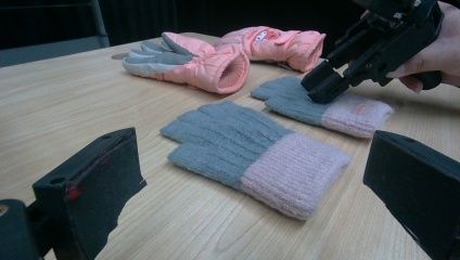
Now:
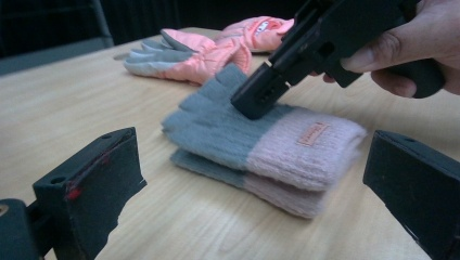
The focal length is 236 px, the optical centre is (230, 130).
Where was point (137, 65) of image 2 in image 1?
[136, 65]
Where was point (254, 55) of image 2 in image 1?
[251, 63]
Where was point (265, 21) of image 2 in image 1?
[264, 30]
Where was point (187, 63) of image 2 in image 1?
[186, 66]
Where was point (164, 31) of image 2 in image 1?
[165, 34]
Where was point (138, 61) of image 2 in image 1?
[137, 61]
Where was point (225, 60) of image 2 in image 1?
[224, 65]
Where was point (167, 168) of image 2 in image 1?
[165, 167]
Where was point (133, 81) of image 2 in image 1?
[132, 81]
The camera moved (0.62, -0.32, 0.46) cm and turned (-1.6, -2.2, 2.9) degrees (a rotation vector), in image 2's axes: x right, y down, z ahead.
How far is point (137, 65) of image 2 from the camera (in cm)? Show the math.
Match in image 1: (136, 65)
Lens distortion: small
Corrected for the turn = (136, 65) rotated by (1.6, 2.2, -2.9) degrees = (142, 63)
Parallax in x = 142 - 137 = 5 px, too small to triangulate
Estimated depth ≈ 34.4 cm
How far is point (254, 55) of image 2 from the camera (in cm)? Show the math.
Match in image 1: (251, 63)
Lens distortion: small
Corrected for the turn = (251, 63) rotated by (1.6, 2.2, -2.9) degrees = (257, 54)
Parallax in x = 257 - 254 = 3 px, too small to triangulate
Estimated depth ≈ 41.5 cm
